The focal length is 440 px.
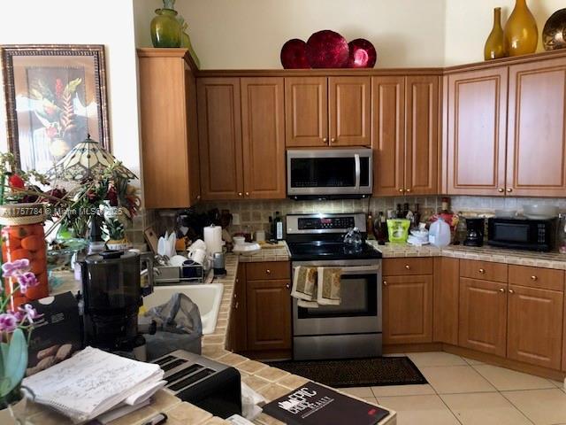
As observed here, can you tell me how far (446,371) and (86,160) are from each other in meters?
2.81

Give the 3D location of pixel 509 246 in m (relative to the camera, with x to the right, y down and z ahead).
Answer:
(1.71, 0.26, 3.35)

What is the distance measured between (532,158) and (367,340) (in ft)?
6.02

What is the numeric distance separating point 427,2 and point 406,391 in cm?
318

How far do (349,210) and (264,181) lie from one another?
855mm

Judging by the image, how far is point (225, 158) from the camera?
11.9ft

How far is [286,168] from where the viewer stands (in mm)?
3623

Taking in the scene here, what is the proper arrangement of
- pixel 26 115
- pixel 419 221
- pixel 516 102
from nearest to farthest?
pixel 26 115
pixel 516 102
pixel 419 221

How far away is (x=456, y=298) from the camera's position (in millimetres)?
3428

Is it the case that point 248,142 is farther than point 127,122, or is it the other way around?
point 248,142

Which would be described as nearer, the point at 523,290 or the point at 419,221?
the point at 523,290

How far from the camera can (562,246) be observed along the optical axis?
11.0 ft

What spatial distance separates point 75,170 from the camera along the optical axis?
91.7 inches

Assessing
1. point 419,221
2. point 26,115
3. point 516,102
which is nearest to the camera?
point 26,115

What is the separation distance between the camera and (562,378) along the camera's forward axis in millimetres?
3045

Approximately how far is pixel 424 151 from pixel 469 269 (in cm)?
102

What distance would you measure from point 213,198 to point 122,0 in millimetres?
1568

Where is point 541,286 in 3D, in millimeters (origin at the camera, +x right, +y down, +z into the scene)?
(1778, 508, 3049)

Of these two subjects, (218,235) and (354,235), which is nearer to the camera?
(218,235)

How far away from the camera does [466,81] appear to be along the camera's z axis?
11.5 feet

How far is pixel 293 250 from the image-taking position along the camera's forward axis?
361cm

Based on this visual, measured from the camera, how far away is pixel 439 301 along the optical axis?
3.51m

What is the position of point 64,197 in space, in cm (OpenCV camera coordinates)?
(-101, -7, 205)
